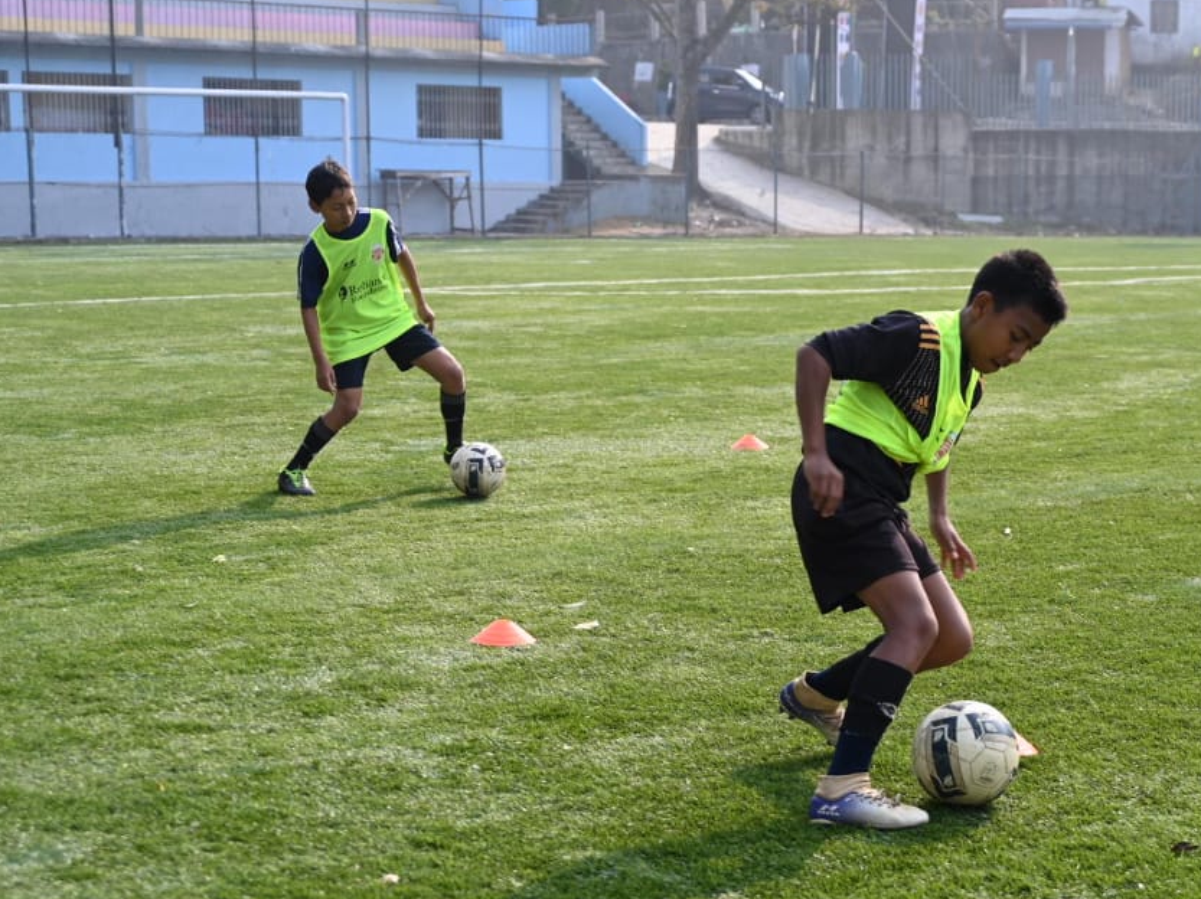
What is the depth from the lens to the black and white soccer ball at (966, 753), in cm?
457.8
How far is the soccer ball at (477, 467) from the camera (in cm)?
859.4
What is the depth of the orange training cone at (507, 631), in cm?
606.2
